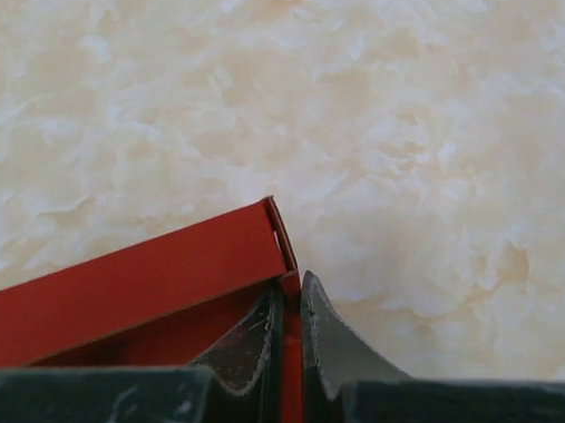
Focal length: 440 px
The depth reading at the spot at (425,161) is 22.0 cm.
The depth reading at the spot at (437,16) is 26.1 cm.
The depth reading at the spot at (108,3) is 28.2 cm.
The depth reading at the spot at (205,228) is 12.2 cm.
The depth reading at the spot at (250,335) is 9.2 cm.
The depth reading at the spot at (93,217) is 21.9 cm.
